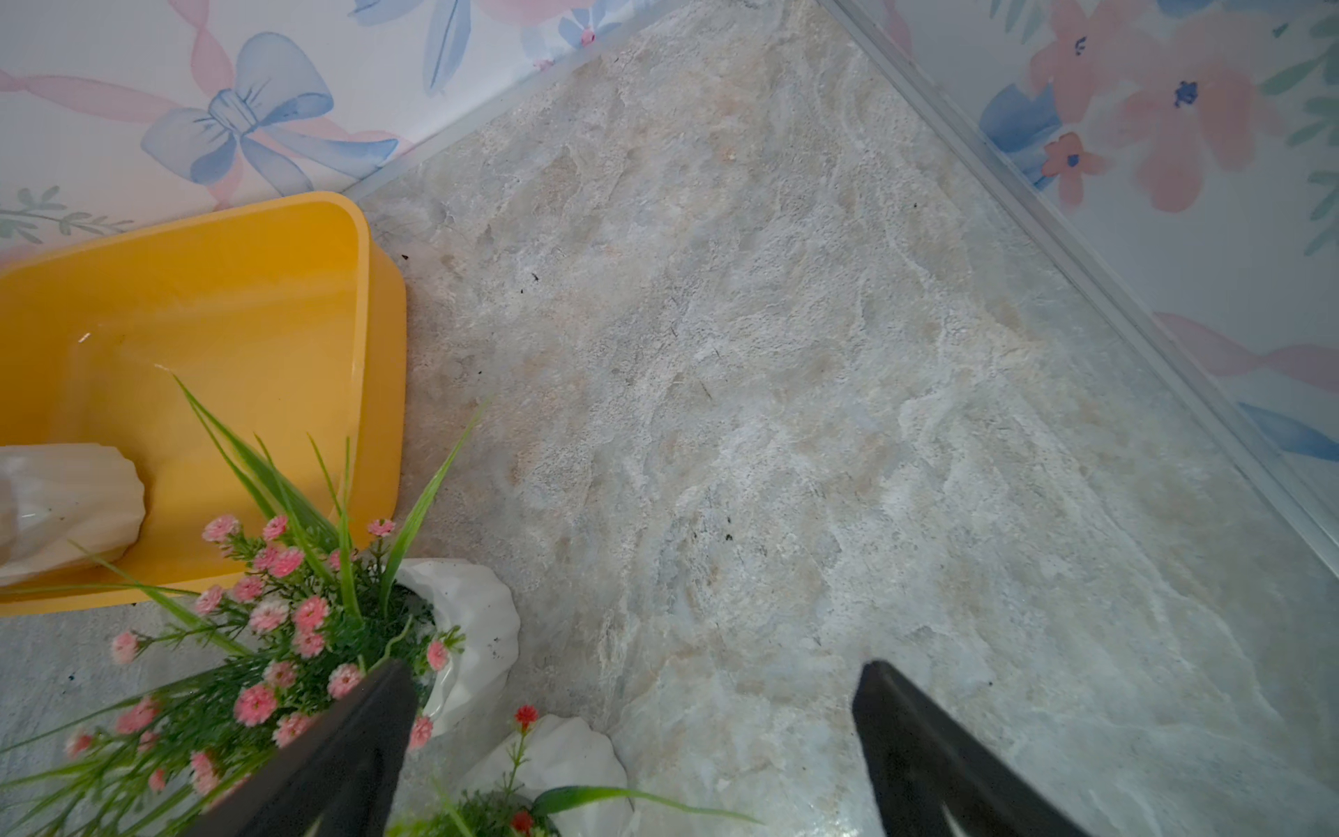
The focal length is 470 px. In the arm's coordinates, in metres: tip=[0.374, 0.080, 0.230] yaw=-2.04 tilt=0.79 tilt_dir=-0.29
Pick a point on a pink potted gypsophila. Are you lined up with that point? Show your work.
Pink potted gypsophila: pixel (318, 614)
Spot straight below the gripper: (703, 613)
Gap right in the image ≈ -0.132 m
Gap up in the image ≈ 0.007 m
Image right, in the arm's axes = (cos(yaw), sin(yaw)) = (cos(-2.04), sin(-2.04)) = (-0.452, -0.892)
Image up, in the arm's axes = (-sin(yaw), cos(yaw)) = (0.892, -0.452)
Move = gap right × image right + gap up × image up = -0.132 × (-0.452, -0.892) + 0.007 × (0.892, -0.452) = (0.066, 0.115) m
Target = tip + move = (0.374, 0.080) + (0.066, 0.115) = (0.440, 0.195) m
Distance to move = √(0.066² + 0.115²) = 0.133 m
Lined up (within 0.02 m)? 0.133 ≥ 0.02, so no
